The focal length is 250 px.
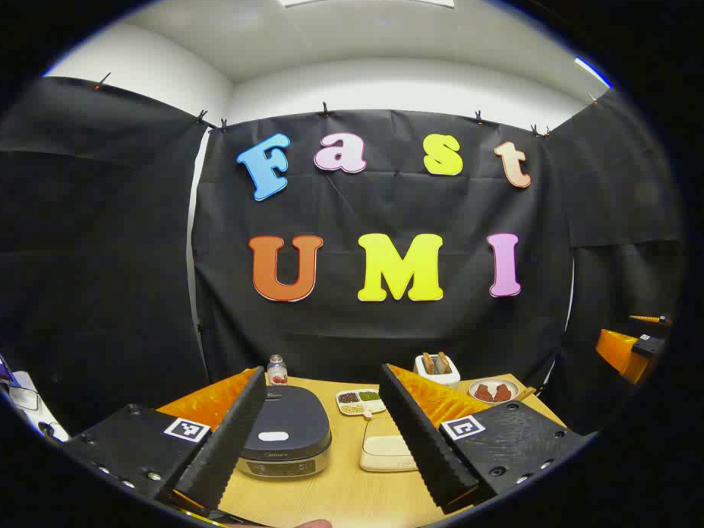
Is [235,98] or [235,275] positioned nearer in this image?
[235,275]

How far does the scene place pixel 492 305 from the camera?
84.9cm

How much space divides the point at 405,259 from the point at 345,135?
26.62 inches

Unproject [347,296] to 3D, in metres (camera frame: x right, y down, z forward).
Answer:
(-0.016, 0.140, 0.906)

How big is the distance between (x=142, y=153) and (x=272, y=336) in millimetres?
1020

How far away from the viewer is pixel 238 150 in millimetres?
964

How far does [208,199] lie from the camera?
944 mm

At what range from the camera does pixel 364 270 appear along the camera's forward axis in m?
0.919

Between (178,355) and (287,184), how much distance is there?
98.0cm

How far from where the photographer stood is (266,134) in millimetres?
972

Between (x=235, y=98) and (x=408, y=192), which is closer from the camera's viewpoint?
(x=408, y=192)

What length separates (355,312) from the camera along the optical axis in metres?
0.895

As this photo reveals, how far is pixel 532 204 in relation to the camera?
0.806 metres

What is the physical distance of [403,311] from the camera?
88.9 cm

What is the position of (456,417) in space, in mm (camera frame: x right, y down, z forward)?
(42, 66, 69)

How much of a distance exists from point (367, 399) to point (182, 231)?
1.030 meters

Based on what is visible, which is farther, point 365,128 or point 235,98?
point 235,98

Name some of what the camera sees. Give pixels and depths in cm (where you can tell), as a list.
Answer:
- toaster (437,368): 61.2 cm
- plate (492,387): 59.4 cm
- tabletop (299,497)
- rice cooker (285,432)
